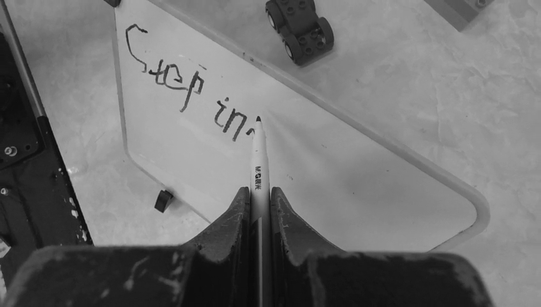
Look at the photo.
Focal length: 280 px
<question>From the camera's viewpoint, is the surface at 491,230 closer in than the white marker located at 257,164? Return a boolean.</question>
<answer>False</answer>
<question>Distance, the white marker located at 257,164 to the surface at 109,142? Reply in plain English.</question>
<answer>A string stretched from the white marker located at 257,164 to the surface at 109,142 would measure 30.6 cm.</answer>
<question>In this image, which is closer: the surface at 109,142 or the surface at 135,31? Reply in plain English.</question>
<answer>Of the surface at 109,142 and the surface at 135,31, the one in front from the camera's view is the surface at 135,31.</answer>
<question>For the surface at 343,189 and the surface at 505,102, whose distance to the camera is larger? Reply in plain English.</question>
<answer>Between the surface at 343,189 and the surface at 505,102, the more distant from the lens is the surface at 505,102.</answer>
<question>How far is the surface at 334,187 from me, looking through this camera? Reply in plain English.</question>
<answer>The image puts the surface at 334,187 at a depth of 19.7 cm.</answer>
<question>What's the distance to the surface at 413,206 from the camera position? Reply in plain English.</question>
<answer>In this image, the depth of the surface at 413,206 is roughly 17.2 cm.</answer>
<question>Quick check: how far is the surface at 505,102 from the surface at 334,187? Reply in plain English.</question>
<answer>Going straight from the surface at 505,102 to the surface at 334,187 covers 29.0 cm.</answer>
